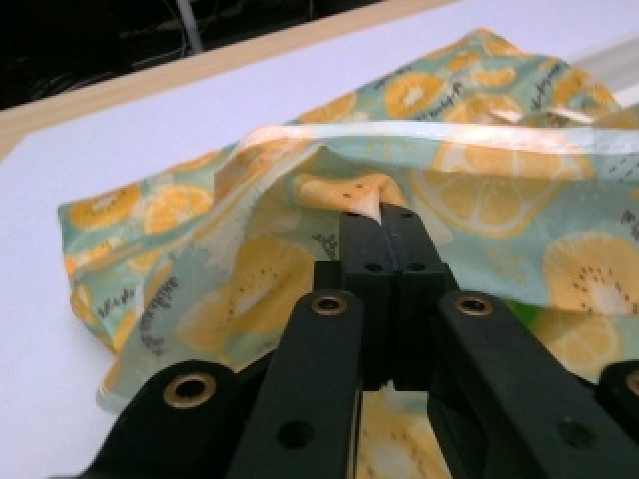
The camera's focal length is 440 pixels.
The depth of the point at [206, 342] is 136 mm.
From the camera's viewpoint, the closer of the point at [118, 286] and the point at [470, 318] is the point at [470, 318].
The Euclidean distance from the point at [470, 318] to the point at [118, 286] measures 209 mm.
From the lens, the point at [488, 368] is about 59 mm away.
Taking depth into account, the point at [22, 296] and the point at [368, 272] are 260 mm apart.
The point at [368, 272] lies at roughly 83 mm from the camera.
